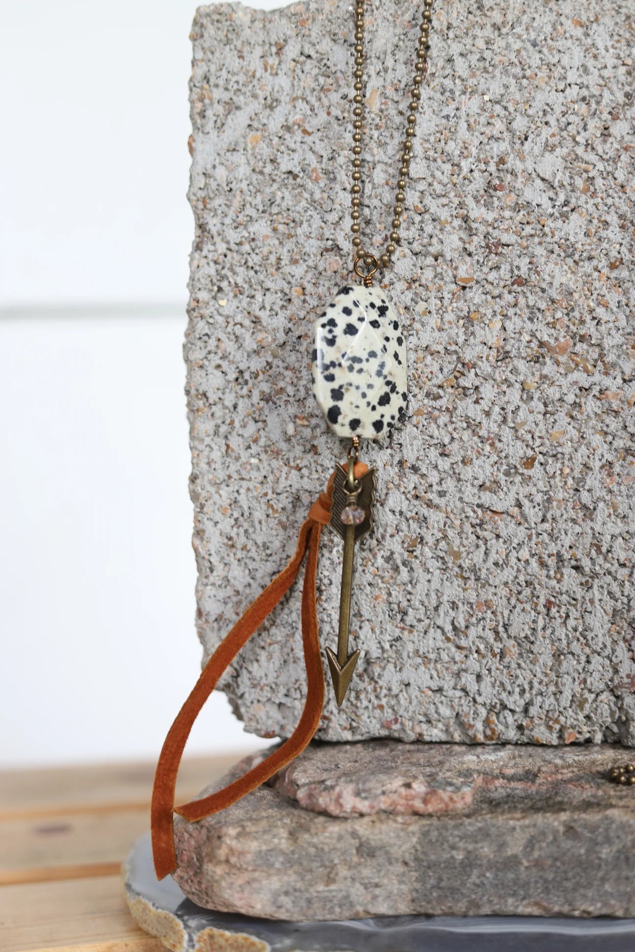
Operator: What distance is the surface at (493, 268) from the camera at? Tell me briefly.
Robot: Maybe 267 millimeters.
Operator: What's the z-distance of the looped leather ribbon from the camera? Tell me briefly.
Robot: Estimated at 265 millimeters.
Operator: Give the depth of the brass arrow charm relative to the camera. Answer in a sentence.
Robot: The depth is 264 millimeters.
